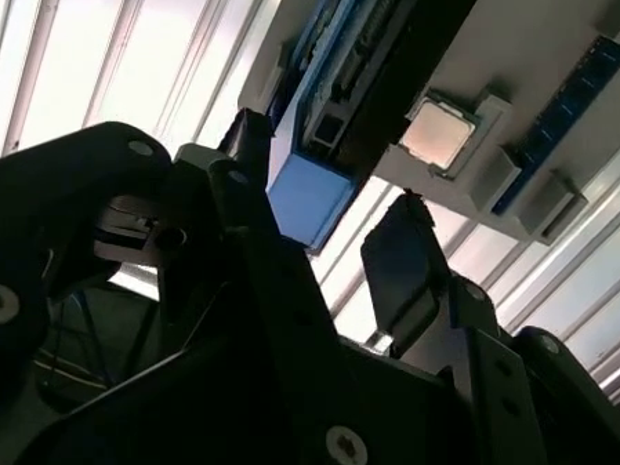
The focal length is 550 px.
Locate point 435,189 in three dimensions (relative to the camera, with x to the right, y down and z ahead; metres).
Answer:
(0.075, -0.026, 0.332)

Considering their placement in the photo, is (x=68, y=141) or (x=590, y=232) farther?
(x=590, y=232)

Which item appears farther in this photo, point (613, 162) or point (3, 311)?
point (613, 162)

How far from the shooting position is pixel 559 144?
31.4cm

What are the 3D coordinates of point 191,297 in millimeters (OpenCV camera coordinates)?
(-22, 12, 102)

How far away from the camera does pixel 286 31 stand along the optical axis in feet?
0.928

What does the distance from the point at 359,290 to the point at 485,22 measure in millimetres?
193

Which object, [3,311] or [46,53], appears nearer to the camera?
[3,311]

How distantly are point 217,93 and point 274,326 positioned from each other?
255 mm

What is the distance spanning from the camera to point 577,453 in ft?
0.328

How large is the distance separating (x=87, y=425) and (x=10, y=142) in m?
0.322

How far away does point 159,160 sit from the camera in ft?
0.333

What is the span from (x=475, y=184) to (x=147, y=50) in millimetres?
204

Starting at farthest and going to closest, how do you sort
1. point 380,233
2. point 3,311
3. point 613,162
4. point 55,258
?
point 613,162
point 380,233
point 55,258
point 3,311

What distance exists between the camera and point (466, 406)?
0.282ft

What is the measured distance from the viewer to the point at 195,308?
0.323 ft

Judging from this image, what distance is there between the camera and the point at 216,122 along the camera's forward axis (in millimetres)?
319

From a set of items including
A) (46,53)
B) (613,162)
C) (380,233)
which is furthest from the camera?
(613,162)

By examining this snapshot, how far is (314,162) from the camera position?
0.156 meters

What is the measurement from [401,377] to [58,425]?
0.174 feet

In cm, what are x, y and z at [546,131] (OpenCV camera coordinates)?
(12.7, -5.4, 29.7)

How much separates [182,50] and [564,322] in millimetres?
320

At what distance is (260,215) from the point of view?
102 mm
